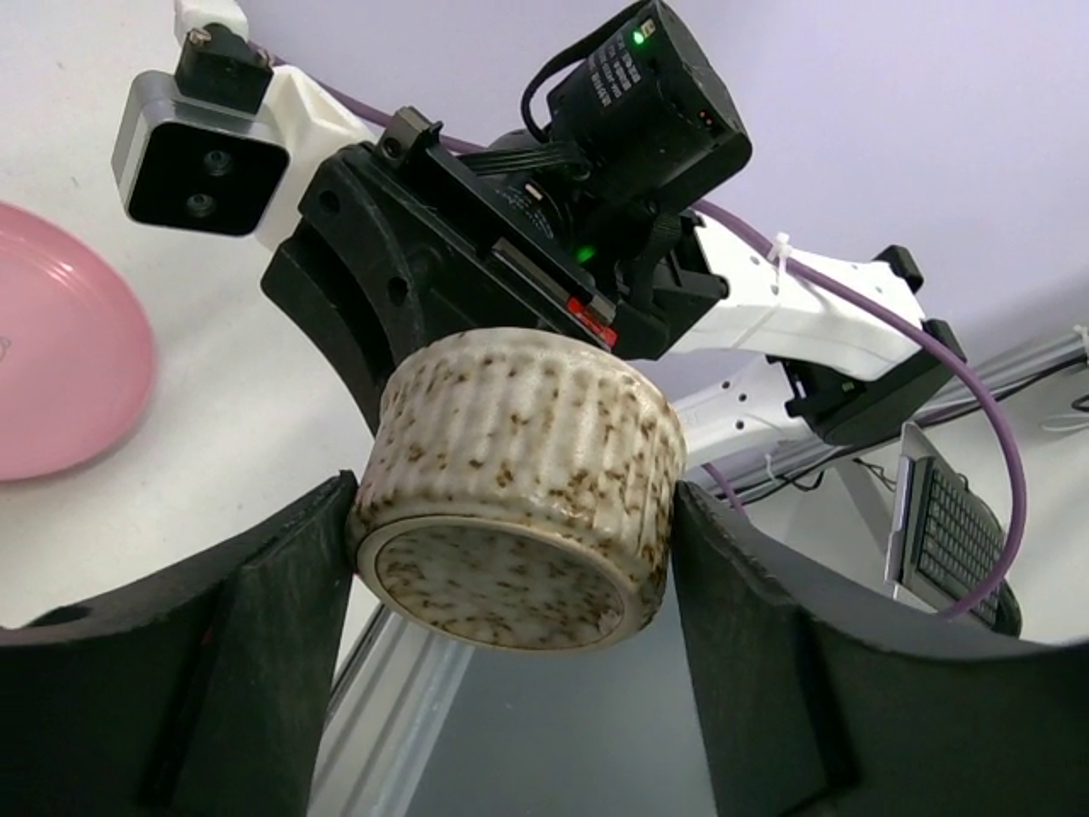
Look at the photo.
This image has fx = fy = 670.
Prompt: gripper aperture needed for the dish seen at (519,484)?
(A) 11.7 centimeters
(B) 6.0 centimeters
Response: B

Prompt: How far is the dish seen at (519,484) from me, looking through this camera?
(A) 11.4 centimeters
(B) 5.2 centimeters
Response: A

